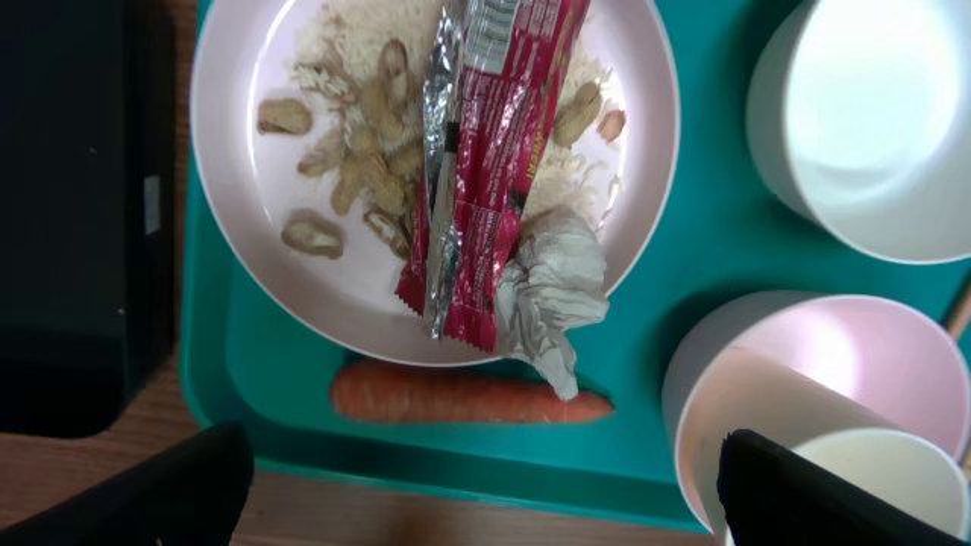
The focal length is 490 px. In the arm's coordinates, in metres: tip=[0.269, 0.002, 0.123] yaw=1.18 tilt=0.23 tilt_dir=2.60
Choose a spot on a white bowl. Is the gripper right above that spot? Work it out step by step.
White bowl: at (861, 81)
Where the gripper would land: (475, 313)
Gap right in the picture: about 0.163 m
Gap up in the picture: about 0.089 m
Picture right, in the arm's axes = (cos(yaw), sin(yaw)) = (cos(1.18), sin(1.18)) = (0.381, 0.925)
Picture up, in the arm's axes = (-sin(yaw), cos(yaw)) = (-0.925, 0.381)
Move = gap right * picture right + gap up * picture up = 0.163 * (0.381, 0.925) + 0.089 * (-0.925, 0.381) = (-0.020, 0.185) m
New position = tip + move = (0.269, 0.002) + (-0.020, 0.185) = (0.249, 0.187) m
Distance to move = sqrt((-0.020)^2 + 0.185^2) = 0.186 m
Lined up (within 0.02 m)? 0.186 >= 0.02, so no
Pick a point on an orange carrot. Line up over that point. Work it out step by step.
Orange carrot: at (383, 393)
Where the gripper would land: (475, 313)
Gap right in the picture: about -0.039 m
Gap up in the picture: about -0.043 m
Picture right, in the arm's axes = (cos(yaw), sin(yaw)) = (cos(1.18), sin(1.18)) = (0.381, 0.925)
Picture up, in the arm's axes = (-sin(yaw), cos(yaw)) = (-0.925, 0.381)
Move = gap right * picture right + gap up * picture up = -0.039 * (0.381, 0.925) + (-0.043) * (-0.925, 0.381) = (0.025, -0.052) m
New position = tip + move = (0.269, 0.002) + (0.025, -0.052) = (0.294, -0.050) m
Distance to move = sqrt(0.025^2 + (-0.052)^2) = 0.058 m
Lined up to begin with (within 0.02 m)? 0.058 >= 0.02, so no
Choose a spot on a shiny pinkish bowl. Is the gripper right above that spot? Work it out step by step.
Shiny pinkish bowl: at (857, 342)
Where the gripper would land: (475, 313)
Gap right in the picture: about 0.173 m
Gap up in the picture: about -0.024 m
Picture right, in the arm's axes = (cos(yaw), sin(yaw)) = (cos(1.18), sin(1.18)) = (0.381, 0.925)
Picture up, in the arm's axes = (-sin(yaw), cos(yaw)) = (-0.925, 0.381)
Move = gap right * picture right + gap up * picture up = 0.173 * (0.381, 0.925) + (-0.024) * (-0.925, 0.381) = (0.088, 0.151) m
New position = tip + move = (0.269, 0.002) + (0.088, 0.151) = (0.357, 0.153) m
Distance to move = sqrt(0.088^2 + 0.151^2) = 0.175 m
Lined up (within 0.02 m)? 0.175 >= 0.02, so no
